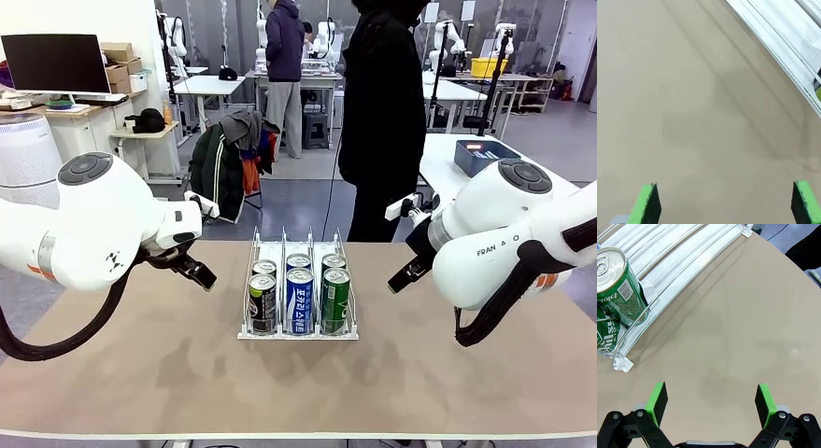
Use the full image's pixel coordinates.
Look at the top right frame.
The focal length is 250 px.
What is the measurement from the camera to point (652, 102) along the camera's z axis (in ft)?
0.933

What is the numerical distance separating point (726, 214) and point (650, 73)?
0.592ft

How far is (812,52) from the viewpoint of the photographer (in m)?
0.251

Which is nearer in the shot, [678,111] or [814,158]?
[814,158]

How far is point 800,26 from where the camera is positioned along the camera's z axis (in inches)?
10.20

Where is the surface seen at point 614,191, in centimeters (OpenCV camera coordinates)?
(-11.3, 9.4, 27.5)

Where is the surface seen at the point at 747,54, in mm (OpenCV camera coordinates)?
(42, -64, 273)

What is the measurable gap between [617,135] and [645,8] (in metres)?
0.170

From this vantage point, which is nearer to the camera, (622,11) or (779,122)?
(779,122)

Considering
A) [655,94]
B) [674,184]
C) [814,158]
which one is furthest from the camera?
[655,94]

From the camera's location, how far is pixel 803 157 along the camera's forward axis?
24.4 cm

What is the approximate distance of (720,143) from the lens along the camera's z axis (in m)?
0.262

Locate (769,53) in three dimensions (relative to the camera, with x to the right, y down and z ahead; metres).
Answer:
(0.066, -0.065, 0.269)

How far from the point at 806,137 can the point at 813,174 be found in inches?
1.57

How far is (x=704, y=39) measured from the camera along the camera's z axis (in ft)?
0.937

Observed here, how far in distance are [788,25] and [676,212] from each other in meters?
0.242

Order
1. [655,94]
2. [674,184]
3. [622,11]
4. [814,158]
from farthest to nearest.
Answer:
[622,11]
[655,94]
[674,184]
[814,158]

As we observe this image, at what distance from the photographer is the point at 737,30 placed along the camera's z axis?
11.02 inches

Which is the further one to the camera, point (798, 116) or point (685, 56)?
point (685, 56)

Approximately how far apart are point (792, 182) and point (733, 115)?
0.307 ft

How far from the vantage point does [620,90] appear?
29.5cm

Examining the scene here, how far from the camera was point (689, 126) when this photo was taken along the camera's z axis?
0.271 meters

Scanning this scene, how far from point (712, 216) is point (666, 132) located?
104 mm
